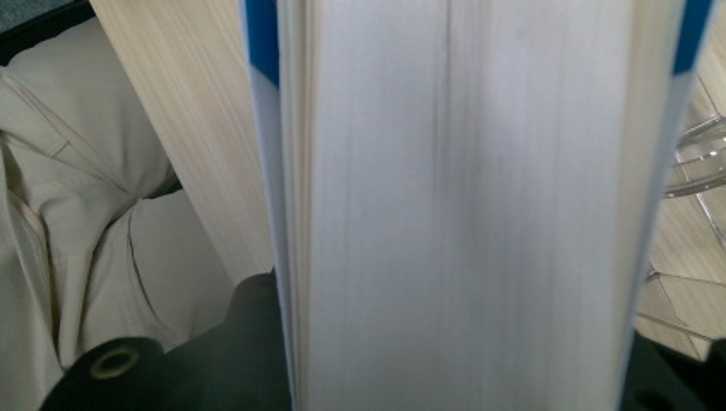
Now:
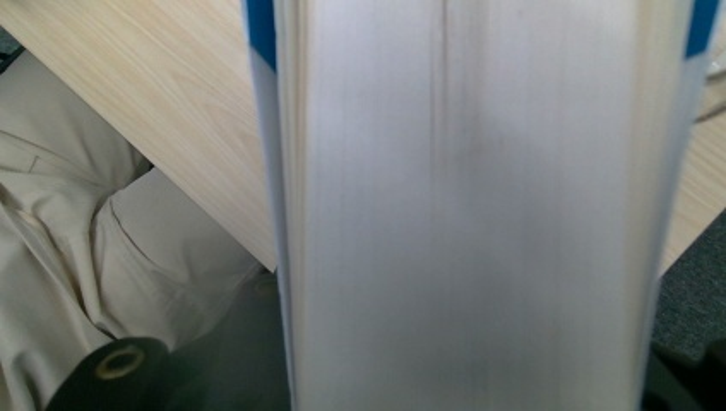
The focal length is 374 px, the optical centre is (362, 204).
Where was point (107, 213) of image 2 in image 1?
[121, 232]
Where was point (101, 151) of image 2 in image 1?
[139, 155]
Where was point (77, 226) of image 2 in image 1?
[84, 242]
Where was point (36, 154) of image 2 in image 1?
[68, 140]
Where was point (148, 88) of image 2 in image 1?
[228, 140]
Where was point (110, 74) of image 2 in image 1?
[192, 108]
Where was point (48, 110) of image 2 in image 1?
[101, 96]
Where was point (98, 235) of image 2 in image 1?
[103, 257]
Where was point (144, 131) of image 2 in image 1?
[206, 186]
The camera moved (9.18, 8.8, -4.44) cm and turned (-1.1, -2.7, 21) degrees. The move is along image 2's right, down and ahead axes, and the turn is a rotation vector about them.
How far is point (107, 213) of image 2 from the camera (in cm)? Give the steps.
In image 1: (121, 232)
Lens distortion: small
Corrected for the turn = (121, 232) rotated by (1.1, 2.7, -21) degrees = (169, 303)
Disparity in y = 303 - 213 = 90 px
Pixels from centre = 303 - 204 = 99 px
Depth = (focal length * move down - pixels from centre * move ahead) / disparity = (374 * 8.8 - 99 * (-4.44)) / 90 = (3291.2 - (-439.56)) / 90 = 3730.76 / 90 = 41.5 cm
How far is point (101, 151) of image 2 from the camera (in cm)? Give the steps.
In image 1: (139, 155)
Lens distortion: small
Corrected for the turn = (139, 155) rotated by (1.1, 2.7, -21) degrees = (158, 227)
Disparity in y = 227 - 151 = 76 px
Pixels from centre = 227 - 204 = 23 px
Depth = (focal length * move down - pixels from centre * move ahead) / disparity = (374 * 8.8 - 23 * (-4.44)) / 76 = (3291.2 - (-102.12)) / 76 = 3393.32 / 76 = 44.6 cm
